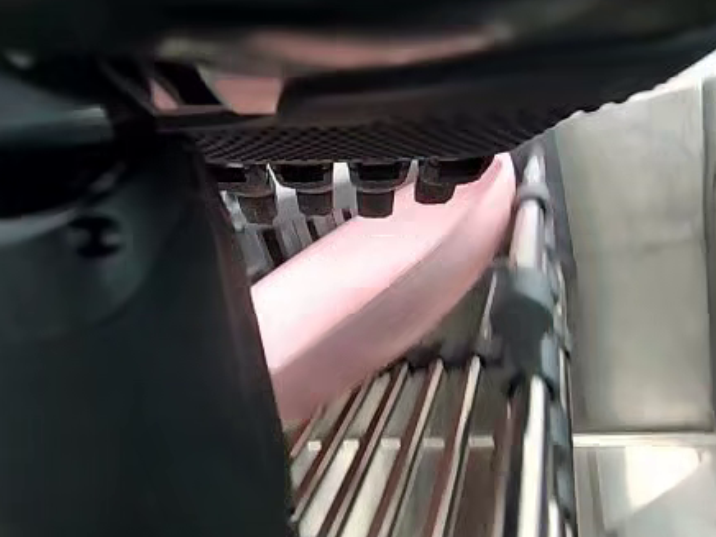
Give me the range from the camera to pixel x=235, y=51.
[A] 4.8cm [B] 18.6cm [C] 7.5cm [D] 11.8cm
[A]
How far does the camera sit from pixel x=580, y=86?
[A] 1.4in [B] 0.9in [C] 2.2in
[C]
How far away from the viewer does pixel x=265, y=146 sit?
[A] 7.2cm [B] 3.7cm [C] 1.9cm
[A]
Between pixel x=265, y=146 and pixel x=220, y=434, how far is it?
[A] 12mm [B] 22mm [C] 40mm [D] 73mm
[C]
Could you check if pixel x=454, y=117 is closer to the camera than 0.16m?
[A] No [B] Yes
[B]
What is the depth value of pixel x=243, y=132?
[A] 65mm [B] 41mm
[A]
